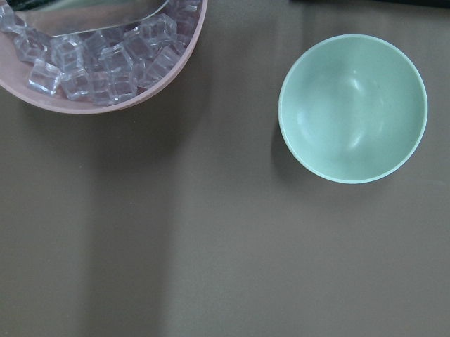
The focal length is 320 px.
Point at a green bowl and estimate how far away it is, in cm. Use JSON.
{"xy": [352, 105], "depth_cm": 34.4}
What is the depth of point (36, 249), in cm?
35.3
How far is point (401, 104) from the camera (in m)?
0.32
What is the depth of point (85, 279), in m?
0.35
